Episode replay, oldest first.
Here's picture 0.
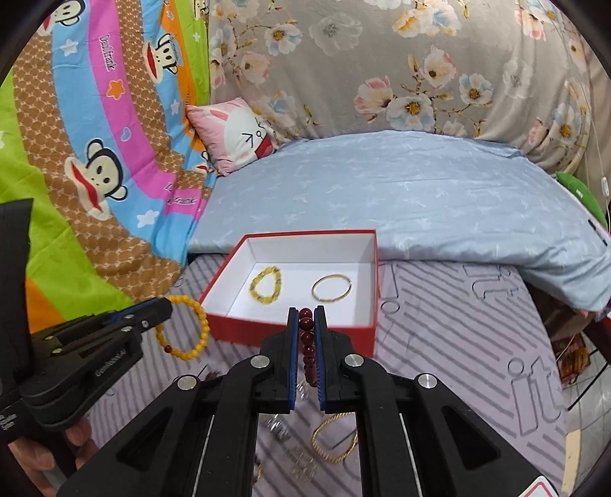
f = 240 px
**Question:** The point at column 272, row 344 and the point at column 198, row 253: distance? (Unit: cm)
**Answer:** Roughly 49.7cm

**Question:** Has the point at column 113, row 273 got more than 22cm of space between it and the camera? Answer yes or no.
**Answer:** Yes

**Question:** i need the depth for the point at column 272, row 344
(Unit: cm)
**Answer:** Roughly 8.9cm

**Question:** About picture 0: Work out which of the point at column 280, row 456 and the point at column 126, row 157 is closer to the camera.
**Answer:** The point at column 280, row 456

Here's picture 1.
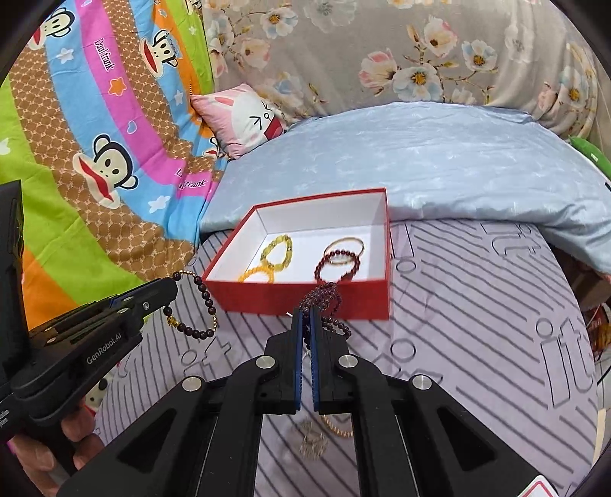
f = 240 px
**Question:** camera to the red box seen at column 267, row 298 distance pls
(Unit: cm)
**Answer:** Roughly 26.8cm

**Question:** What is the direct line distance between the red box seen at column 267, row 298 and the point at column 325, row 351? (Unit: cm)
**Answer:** Roughly 18.8cm

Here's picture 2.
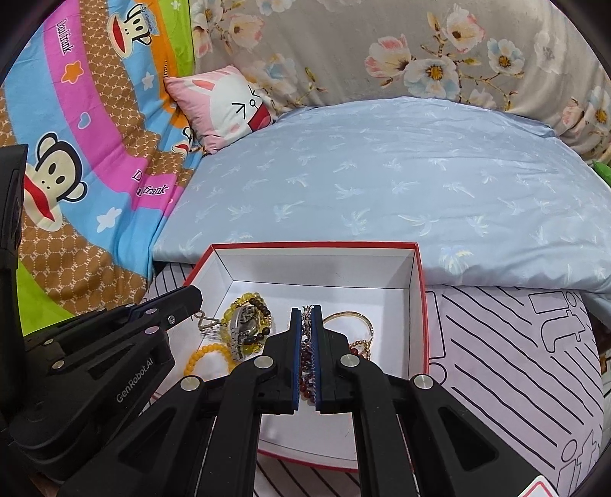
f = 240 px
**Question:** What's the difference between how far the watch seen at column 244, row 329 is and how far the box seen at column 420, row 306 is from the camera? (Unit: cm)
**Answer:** Roughly 7.2cm

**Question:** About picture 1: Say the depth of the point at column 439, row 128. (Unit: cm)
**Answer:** Roughly 60.2cm

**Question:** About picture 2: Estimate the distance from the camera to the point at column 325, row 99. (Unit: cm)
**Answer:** Roughly 80.8cm

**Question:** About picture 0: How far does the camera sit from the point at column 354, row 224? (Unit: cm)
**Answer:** Roughly 43.6cm

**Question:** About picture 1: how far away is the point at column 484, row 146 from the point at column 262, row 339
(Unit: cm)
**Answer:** Roughly 67.4cm

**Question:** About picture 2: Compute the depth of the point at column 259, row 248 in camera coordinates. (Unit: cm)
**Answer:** Roughly 25.4cm

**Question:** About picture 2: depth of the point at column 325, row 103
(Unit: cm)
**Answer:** Roughly 82.5cm

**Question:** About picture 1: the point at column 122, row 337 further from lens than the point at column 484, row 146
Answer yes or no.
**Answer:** No

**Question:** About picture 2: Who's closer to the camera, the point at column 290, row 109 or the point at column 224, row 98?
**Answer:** The point at column 224, row 98

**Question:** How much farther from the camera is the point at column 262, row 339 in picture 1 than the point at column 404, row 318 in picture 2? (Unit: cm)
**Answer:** 5.2cm

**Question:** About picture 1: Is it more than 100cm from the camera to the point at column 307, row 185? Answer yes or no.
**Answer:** No

